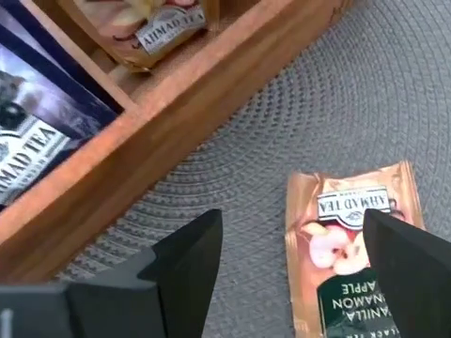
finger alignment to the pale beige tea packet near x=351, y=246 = Right: 27 millimetres, then down: 22 millimetres.
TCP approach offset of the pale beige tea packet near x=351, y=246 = 19 millimetres.
